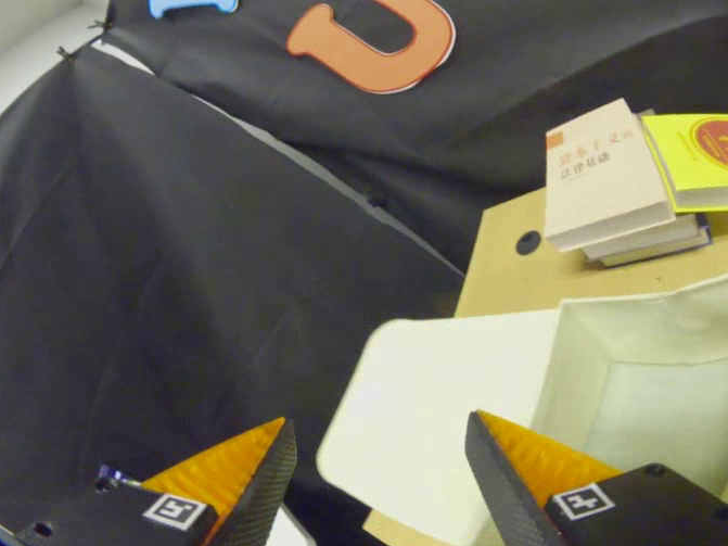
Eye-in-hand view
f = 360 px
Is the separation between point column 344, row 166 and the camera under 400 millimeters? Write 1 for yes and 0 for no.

0

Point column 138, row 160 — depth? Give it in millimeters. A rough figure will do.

It's about 777 millimeters away.

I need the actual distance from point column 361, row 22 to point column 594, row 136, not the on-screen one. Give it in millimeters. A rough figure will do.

Around 529 millimeters.

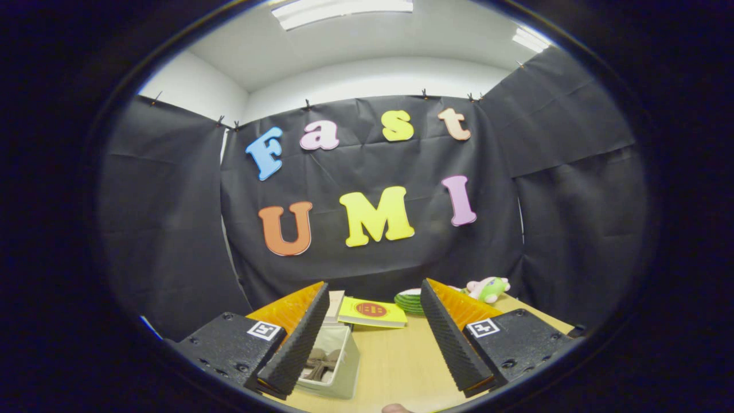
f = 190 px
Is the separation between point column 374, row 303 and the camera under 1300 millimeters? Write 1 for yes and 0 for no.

1

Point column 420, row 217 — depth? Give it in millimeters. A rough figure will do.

It's about 1005 millimeters away.

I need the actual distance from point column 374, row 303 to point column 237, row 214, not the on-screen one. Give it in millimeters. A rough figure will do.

Around 1006 millimeters.

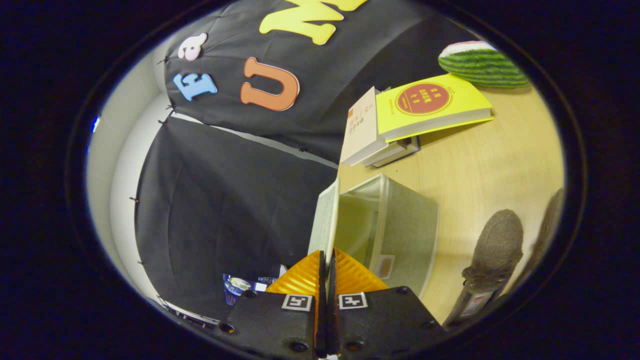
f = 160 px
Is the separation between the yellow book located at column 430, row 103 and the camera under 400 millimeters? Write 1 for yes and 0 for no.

1

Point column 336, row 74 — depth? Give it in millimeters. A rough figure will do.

It's about 496 millimeters away.

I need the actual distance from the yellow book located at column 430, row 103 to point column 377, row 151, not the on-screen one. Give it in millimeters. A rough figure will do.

Around 195 millimeters.

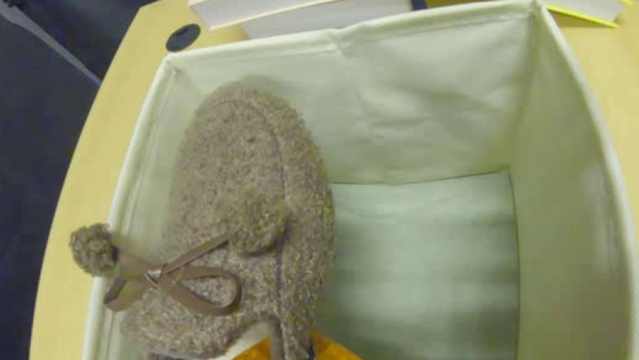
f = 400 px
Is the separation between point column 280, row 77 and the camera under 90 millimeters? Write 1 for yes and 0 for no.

0

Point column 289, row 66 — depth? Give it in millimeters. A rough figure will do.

It's about 194 millimeters away.

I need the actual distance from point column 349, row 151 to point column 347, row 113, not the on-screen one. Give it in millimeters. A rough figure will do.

Around 43 millimeters.

